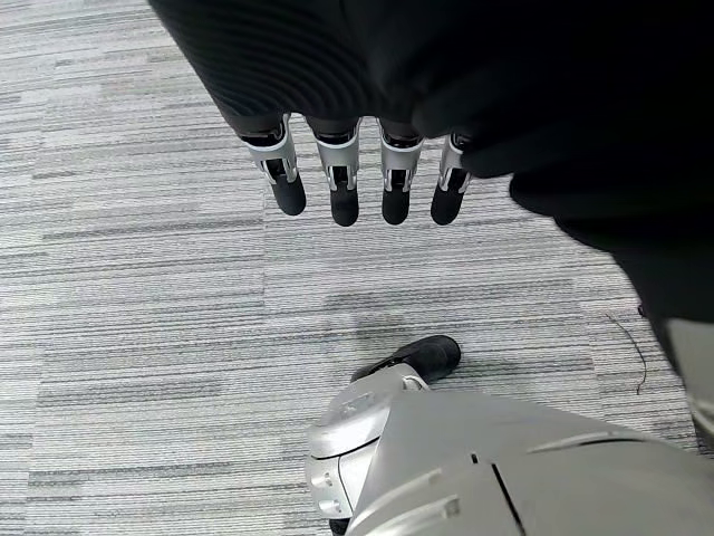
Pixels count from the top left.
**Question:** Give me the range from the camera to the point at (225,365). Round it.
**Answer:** 56 centimeters.

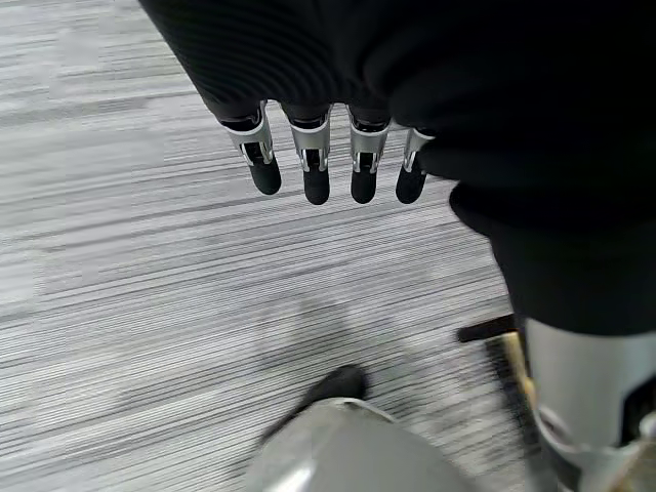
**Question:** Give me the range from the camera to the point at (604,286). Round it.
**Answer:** 6 centimeters.

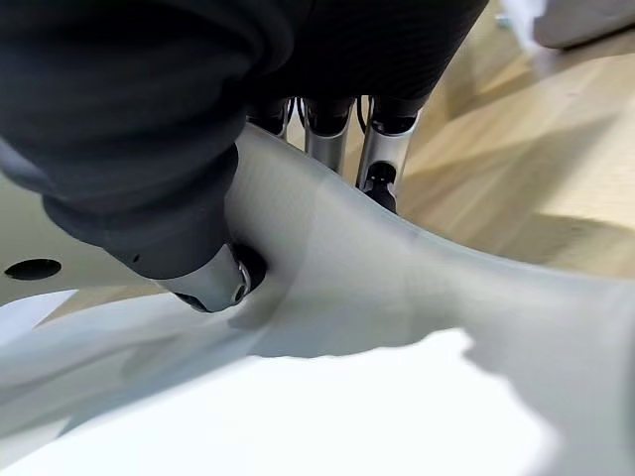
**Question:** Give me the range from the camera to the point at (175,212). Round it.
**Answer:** 6 centimeters.

